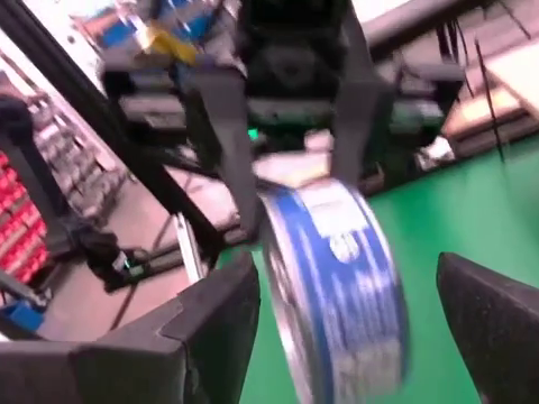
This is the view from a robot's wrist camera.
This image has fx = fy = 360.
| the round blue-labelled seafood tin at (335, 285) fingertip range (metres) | 0.01 |
